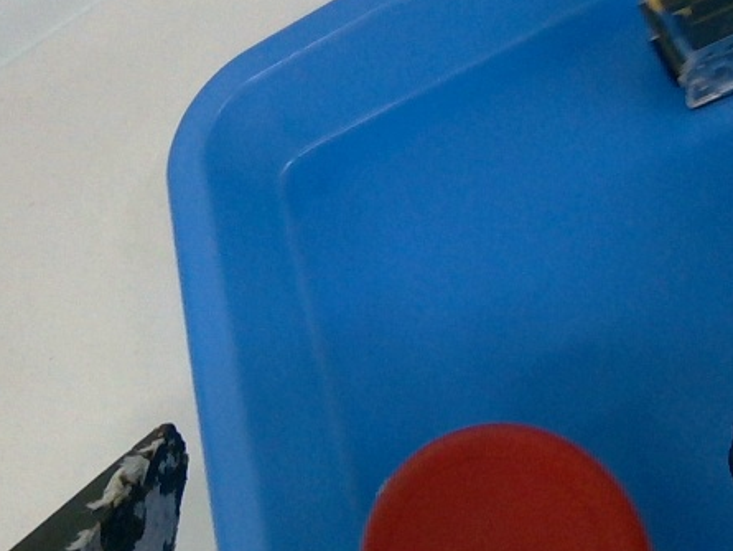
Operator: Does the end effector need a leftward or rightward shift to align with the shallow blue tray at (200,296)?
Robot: Left.
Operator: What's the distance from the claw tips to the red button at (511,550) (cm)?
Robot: Roughly 2.3 cm.
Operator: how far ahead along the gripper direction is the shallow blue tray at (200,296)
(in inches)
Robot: Roughly 2.9 in.
